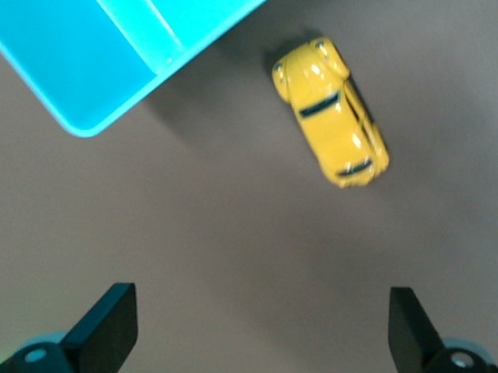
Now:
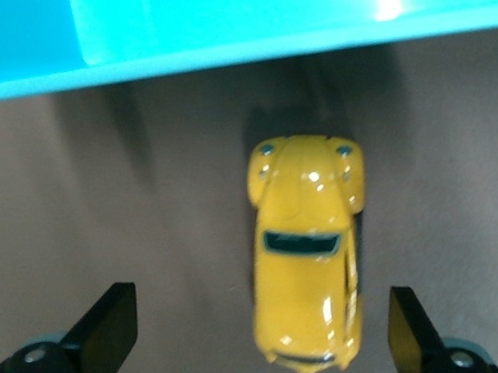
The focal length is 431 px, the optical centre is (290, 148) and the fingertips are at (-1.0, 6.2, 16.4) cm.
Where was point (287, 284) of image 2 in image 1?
[323, 132]
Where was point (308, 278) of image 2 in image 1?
[334, 123]
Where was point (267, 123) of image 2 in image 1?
[275, 55]
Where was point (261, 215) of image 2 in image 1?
[293, 104]
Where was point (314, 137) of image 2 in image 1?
[301, 46]
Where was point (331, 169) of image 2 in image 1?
[317, 58]
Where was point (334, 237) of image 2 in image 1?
[336, 93]
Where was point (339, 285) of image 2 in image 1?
[354, 120]
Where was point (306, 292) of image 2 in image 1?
[336, 131]
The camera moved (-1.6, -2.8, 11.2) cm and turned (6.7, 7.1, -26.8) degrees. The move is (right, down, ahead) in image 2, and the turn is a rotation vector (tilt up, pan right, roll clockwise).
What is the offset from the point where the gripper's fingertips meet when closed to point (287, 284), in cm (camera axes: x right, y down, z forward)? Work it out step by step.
Match in image 1: (323, 132)
Lens distortion: small
Corrected for the turn = (323, 132) rotated by (-6.7, -7.1, 26.8) degrees = (263, 185)
Parallax in y = 185 − 284 = -99 px
Pixels from centre = 185 − 148 = 37 px
Depth = (focal length × move down − pixels from centre × move ahead) ÷ parallax = (431 × (-2.8) − 37 × 11.2) ÷ (-99) = (-1206.8 − 414.4) ÷ (-99) = -1621.2 ÷ (-99) = 16.4 cm
Right of the camera = (x − centre x) × depth ÷ focal length = (287 − 290) × 16.4 ÷ 431 = -0.1 cm
Down from the camera = (y − centre y) × depth ÷ focal length = (284 − 148) × 16.4 ÷ 431 = 5.2 cm
From the fingertips = (right, down, depth) − fingertips = (-0.1, 5.2, 16.4) − (-1.0, 6.2, 16.4) = (0.9, -1.0, 0.0) cm
Between the fingers? yes
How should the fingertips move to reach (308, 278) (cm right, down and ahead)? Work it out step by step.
Match in image 1: (334, 123)
Lens distortion: small
Corrected for the turn = (334, 123) rotated by (-6.7, -7.1, 26.8) degrees = (277, 182)
Parallax in y = 182 − 278 = -96 px
Pixels from centre = 182 − 148 = 34 px
Depth = (focal length × move down − pixels from centre × move ahead) ÷ parallax = (431 × (-2.8) − 34 × 11.2) ÷ (-96) = (-1206.8 − 380.8) ÷ (-96) = -1587.6 ÷ (-96) = 16.5 cm
Right of the camera = (x − centre x) × depth ÷ focal length = (308 − 290) × 16.5 ÷ 431 = 0.7 cm
Down from the camera = (y − centre y) × depth ÷ focal length = (278 − 148) × 16.5 ÷ 431 = 5.0 cm
From the fingertips = (right, down, depth) − fingertips = (0.7, 5.0, 16.5) − (-1.0, 6.2, 16.4) = (1.7, -1.2, 0.1) cm
Between the fingers? maybe
